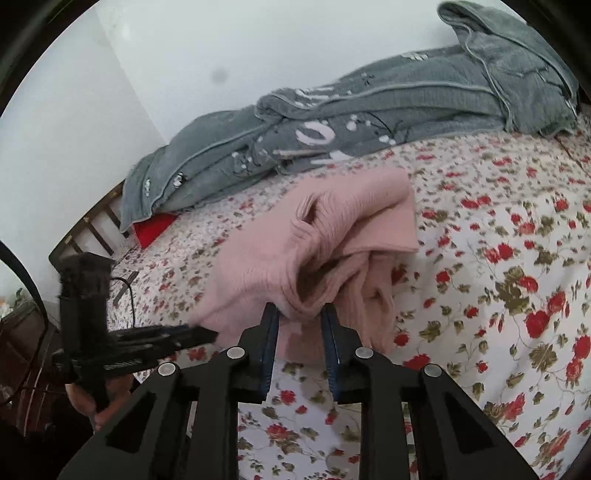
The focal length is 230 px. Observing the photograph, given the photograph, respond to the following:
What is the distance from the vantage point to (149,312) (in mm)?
372

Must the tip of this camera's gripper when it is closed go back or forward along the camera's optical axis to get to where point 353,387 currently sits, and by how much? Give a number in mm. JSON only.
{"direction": "back", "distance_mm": 63}

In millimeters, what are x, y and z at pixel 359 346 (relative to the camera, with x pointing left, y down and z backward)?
(-24, 38, -83)

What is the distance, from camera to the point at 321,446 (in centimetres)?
12.2

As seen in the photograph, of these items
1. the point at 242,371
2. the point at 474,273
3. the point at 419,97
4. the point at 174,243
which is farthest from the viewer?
the point at 174,243

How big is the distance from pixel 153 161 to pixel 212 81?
45.1 centimetres

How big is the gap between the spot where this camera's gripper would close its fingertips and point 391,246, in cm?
7.0

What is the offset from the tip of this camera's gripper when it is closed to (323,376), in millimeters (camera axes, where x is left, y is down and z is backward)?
(-17, 56, -22)

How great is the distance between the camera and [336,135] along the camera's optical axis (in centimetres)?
47.2

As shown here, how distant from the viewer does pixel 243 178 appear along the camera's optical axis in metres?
0.666

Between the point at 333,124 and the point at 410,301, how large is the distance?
45.5 centimetres

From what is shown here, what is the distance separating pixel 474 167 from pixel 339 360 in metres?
0.350

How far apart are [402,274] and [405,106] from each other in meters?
0.396

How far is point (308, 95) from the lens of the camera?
58.4 cm

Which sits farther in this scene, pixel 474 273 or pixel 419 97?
pixel 419 97

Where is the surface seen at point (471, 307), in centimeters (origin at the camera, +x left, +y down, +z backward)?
(-11.7, 3.8, -12.0)

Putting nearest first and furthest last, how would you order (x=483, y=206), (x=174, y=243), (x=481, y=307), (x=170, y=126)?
(x=481, y=307) < (x=483, y=206) < (x=174, y=243) < (x=170, y=126)

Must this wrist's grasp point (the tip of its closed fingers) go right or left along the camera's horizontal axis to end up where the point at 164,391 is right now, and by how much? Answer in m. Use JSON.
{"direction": "left", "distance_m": 0.044}

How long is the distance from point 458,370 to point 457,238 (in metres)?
0.120

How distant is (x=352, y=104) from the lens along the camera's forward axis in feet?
1.402

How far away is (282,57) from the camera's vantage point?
2.011ft

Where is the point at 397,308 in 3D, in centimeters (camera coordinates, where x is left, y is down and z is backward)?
(-7.3, 4.3, -15.7)

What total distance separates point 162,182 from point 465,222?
0.900 meters

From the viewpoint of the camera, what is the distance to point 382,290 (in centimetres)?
15.9

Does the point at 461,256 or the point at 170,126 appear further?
the point at 170,126

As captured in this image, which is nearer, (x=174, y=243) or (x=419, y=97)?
(x=419, y=97)

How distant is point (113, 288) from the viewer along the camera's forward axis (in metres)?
0.669
